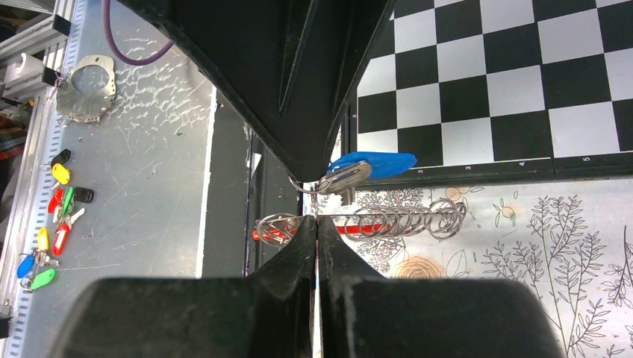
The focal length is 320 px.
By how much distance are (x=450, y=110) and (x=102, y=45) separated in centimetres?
58.3

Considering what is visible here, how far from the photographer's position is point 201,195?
1.248 feet

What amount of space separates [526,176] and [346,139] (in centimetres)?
14.3

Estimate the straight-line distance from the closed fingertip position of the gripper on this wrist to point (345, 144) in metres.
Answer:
0.155

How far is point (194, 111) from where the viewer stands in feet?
1.357

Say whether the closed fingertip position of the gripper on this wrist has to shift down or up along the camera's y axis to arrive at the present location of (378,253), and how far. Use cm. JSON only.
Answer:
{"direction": "down", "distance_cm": 4.4}

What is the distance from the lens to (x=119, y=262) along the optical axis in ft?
1.379

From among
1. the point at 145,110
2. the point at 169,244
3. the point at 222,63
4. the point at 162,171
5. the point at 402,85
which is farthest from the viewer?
the point at 145,110

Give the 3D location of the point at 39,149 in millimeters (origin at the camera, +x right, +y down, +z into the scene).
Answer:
(-503, -60, 572)

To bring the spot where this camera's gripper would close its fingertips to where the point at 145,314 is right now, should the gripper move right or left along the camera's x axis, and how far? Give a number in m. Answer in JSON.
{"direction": "left", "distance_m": 0.016}

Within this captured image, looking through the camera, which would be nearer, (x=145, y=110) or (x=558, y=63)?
(x=558, y=63)

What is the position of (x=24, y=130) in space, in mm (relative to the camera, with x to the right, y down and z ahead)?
(-710, -127, 768)

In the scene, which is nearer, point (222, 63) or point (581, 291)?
point (222, 63)

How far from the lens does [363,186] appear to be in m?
0.278

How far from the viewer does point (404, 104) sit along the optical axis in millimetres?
277

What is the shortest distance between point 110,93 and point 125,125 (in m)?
0.075

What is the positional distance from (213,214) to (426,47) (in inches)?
10.87

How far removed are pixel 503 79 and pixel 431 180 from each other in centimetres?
9.5

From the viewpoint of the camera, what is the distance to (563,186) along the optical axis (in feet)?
0.769

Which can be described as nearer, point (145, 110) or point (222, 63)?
point (222, 63)

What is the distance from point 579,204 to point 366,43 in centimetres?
22.2

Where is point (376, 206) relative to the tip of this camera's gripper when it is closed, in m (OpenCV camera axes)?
(0.052, 0.003, 0.142)

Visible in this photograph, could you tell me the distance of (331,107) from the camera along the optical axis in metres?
0.119

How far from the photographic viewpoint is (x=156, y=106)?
44.9 cm

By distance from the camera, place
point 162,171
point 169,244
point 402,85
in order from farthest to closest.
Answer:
point 162,171 → point 169,244 → point 402,85

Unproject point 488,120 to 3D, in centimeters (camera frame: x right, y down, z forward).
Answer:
(12.9, -4.8, 24.5)

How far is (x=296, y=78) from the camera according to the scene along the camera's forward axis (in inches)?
4.12
